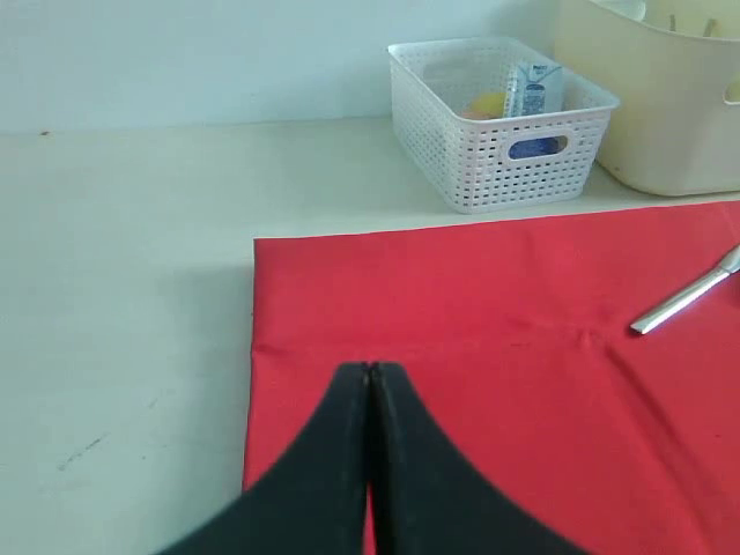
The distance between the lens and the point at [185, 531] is 0.269 m.
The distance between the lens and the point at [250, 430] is 0.297 m.
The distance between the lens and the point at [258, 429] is 0.298 m.
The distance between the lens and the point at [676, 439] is 0.307 m.
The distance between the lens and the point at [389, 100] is 0.668 m.
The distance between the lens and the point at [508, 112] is 0.508 m.
